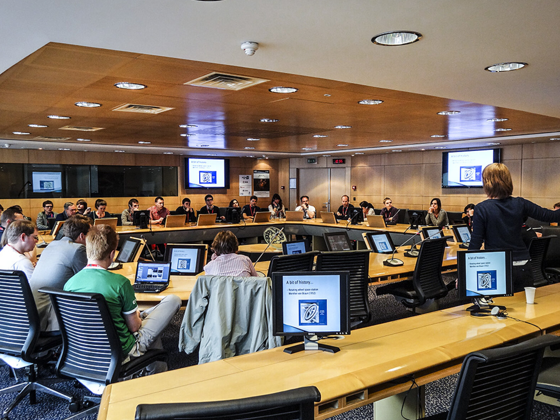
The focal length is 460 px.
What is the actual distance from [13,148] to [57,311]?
36.1ft

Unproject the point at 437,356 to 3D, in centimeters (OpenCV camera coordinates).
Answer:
(74, 69, 216)

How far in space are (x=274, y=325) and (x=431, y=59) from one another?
2318 millimetres

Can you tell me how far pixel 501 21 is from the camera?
2611 millimetres

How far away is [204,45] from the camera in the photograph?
302 cm

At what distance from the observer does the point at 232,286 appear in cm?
307

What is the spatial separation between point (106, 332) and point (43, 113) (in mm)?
4581

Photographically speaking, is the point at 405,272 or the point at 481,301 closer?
the point at 481,301

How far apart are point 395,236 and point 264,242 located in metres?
2.51

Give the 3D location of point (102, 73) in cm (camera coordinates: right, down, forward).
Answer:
(-149, -115, 392)

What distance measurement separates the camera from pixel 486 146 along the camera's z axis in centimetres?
1166

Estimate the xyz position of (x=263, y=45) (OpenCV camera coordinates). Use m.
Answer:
(-0.11, -1.07, 3.03)

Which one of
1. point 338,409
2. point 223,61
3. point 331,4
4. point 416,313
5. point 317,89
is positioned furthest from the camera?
point 416,313

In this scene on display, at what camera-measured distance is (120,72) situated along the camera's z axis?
12.9 feet

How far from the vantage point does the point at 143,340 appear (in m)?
3.04

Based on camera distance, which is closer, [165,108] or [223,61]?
[223,61]

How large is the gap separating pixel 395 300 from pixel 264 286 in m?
3.97

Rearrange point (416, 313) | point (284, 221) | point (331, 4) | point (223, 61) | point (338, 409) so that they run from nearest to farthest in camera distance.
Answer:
point (338, 409) < point (331, 4) < point (223, 61) < point (416, 313) < point (284, 221)

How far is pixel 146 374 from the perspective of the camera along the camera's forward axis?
3.55m

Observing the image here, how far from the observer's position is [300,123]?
7.55 meters

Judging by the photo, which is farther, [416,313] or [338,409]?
[416,313]

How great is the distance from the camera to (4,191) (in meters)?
12.2

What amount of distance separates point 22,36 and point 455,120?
614 centimetres
